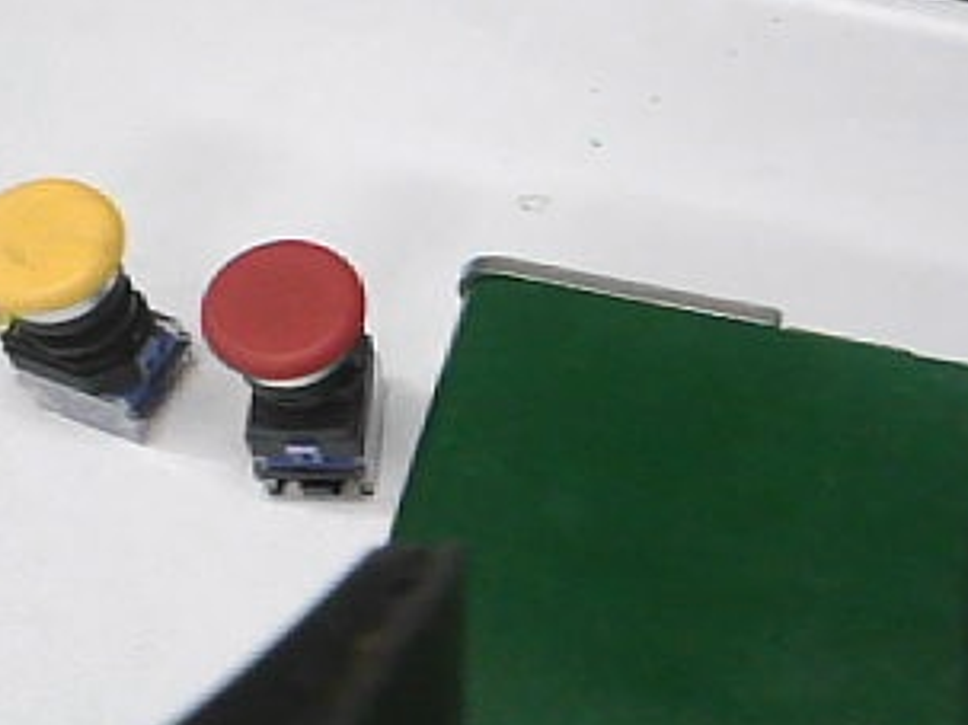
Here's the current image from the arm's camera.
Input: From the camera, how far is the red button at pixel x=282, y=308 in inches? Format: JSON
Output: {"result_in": 14.7}
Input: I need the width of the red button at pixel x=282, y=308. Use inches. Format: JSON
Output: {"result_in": 1.4}
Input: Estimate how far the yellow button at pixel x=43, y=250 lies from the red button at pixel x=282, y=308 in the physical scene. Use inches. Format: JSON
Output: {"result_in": 2.4}
